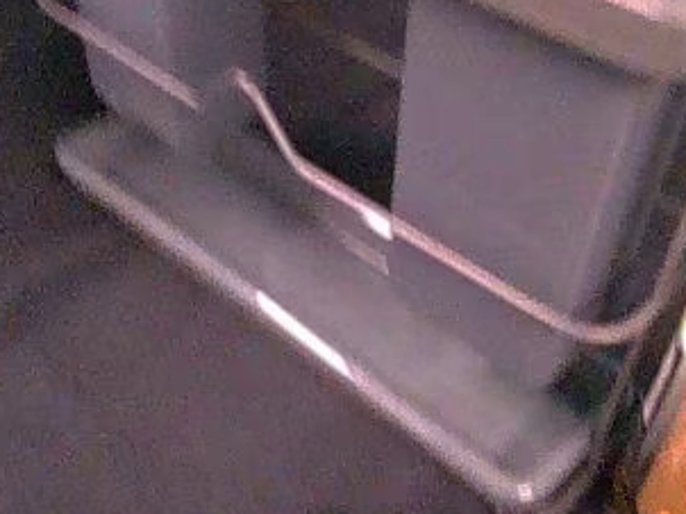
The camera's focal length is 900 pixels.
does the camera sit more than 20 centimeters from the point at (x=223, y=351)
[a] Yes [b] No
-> a
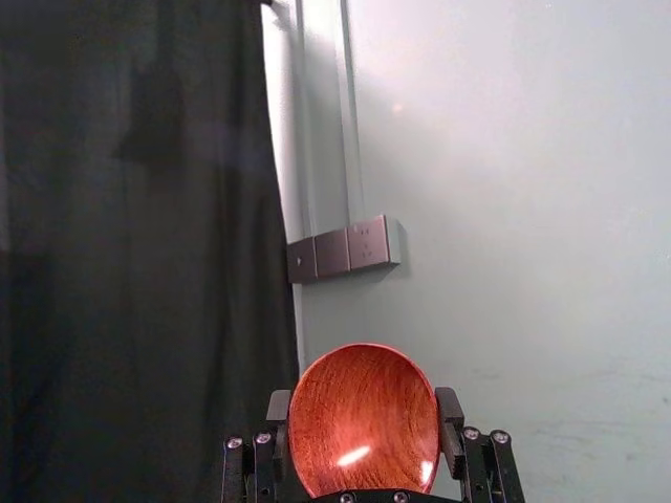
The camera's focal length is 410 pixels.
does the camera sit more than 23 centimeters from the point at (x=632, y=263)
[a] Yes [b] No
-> a
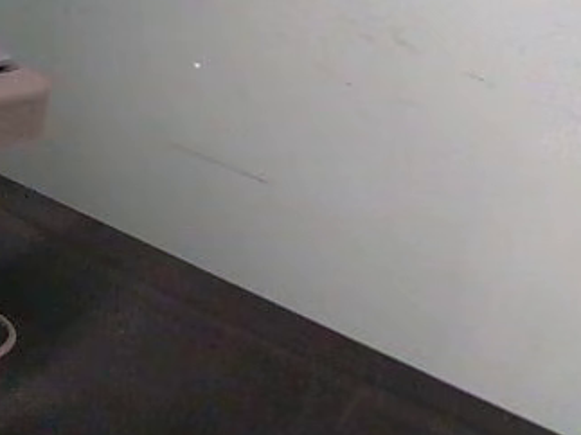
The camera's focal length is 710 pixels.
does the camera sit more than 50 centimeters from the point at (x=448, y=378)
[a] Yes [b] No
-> a
